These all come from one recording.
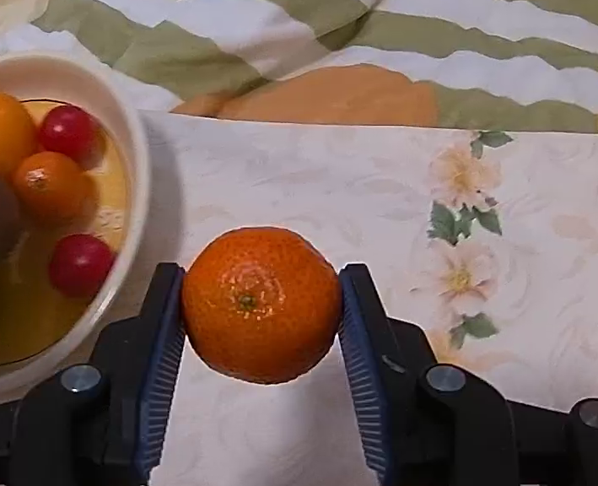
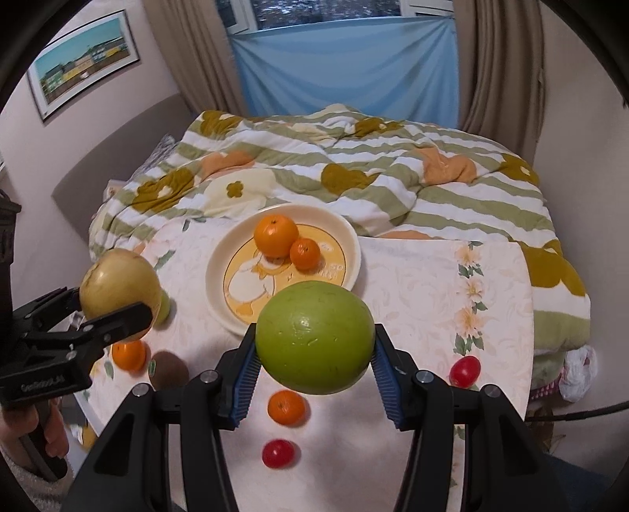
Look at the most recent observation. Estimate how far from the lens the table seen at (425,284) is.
268 millimeters
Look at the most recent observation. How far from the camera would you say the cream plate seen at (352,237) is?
285 millimeters
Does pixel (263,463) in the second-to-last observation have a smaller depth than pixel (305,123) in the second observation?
yes
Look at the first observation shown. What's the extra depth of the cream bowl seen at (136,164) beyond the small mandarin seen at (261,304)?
130 millimeters
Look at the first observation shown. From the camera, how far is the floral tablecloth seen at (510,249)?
237 millimeters
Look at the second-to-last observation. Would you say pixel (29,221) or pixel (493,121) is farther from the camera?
pixel (493,121)
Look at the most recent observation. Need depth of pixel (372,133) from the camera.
913 millimeters
